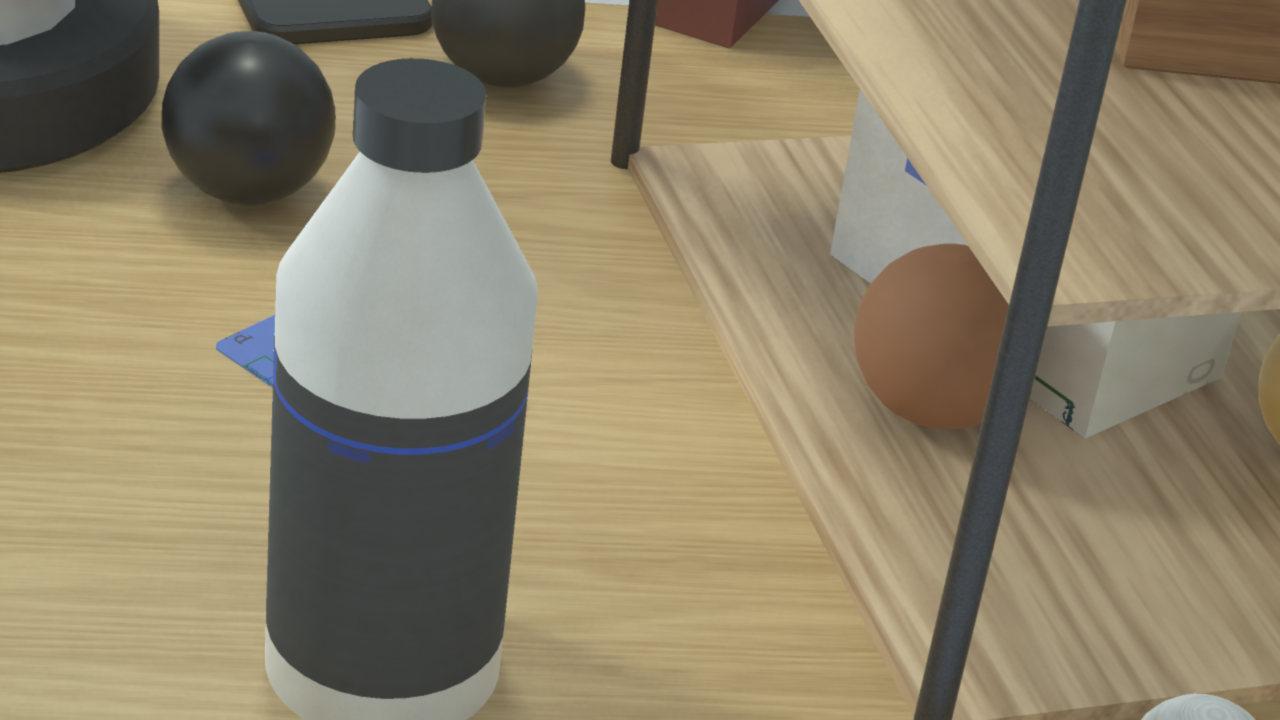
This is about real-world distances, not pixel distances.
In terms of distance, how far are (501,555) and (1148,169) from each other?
19.4cm

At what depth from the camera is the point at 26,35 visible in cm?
86.0

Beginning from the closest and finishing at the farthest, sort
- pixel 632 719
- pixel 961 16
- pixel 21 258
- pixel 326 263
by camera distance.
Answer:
pixel 326 263, pixel 632 719, pixel 961 16, pixel 21 258

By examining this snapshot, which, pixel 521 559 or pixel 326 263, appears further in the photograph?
pixel 521 559

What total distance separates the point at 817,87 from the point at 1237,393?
0.227 meters

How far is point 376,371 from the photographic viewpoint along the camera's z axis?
58.5 cm

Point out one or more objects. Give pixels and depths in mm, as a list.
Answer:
- ball (248, 118): 816 mm

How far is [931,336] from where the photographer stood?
0.745 meters

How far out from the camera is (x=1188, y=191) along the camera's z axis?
2.120 feet

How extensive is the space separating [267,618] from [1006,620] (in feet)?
0.677

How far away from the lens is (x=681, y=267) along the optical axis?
84.9 centimetres

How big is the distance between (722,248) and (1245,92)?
0.701 feet

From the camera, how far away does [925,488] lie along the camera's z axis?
2.479 ft

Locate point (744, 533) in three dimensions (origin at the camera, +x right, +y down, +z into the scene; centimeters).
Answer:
(3.1, 5.1, 73.8)

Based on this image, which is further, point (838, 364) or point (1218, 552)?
point (838, 364)

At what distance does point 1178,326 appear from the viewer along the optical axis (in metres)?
0.785

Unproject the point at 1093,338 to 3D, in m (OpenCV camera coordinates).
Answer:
(0.138, -0.007, 0.768)

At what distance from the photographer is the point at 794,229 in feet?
2.849
